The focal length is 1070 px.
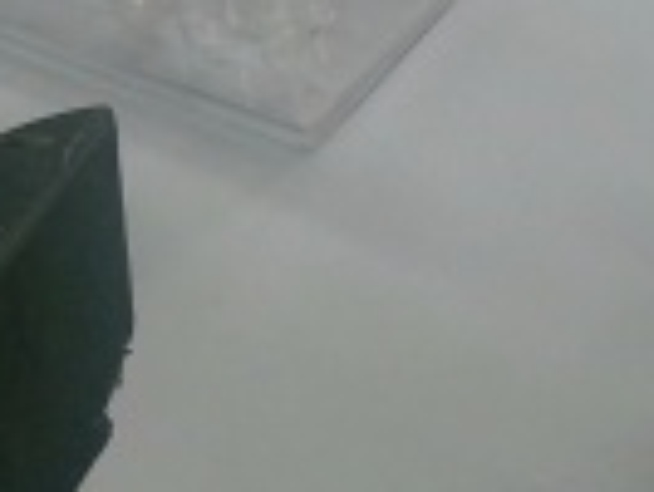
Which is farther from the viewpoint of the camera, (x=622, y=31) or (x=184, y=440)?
(x=622, y=31)

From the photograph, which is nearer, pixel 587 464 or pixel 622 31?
pixel 587 464

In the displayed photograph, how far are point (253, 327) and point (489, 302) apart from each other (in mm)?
51

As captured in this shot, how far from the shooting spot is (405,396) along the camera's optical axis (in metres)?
0.215

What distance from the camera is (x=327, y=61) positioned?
28.2 centimetres

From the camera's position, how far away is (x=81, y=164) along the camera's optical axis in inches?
3.58

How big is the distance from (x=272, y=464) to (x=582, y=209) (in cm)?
9.2

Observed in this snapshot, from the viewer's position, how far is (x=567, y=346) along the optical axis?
0.716 feet

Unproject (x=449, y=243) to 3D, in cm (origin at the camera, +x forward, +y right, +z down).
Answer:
(24.1, 2.8, -0.1)

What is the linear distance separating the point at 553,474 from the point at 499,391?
21mm

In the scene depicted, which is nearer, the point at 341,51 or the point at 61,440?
the point at 61,440

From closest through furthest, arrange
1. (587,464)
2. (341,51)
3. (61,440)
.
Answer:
1. (61,440)
2. (587,464)
3. (341,51)

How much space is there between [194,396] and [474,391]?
0.185 ft

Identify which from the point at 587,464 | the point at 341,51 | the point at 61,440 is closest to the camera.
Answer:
the point at 61,440

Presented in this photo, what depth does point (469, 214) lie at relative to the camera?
24.6 cm

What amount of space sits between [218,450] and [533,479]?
61 millimetres

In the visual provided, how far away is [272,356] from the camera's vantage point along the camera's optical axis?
0.739 feet

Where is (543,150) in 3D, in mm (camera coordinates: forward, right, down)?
(258, 53, -23)

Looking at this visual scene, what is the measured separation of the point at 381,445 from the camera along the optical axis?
20.8cm

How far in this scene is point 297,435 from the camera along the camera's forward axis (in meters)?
0.212

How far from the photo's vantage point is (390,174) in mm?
258

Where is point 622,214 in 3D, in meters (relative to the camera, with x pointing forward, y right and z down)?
(0.241, 0.068, -0.007)
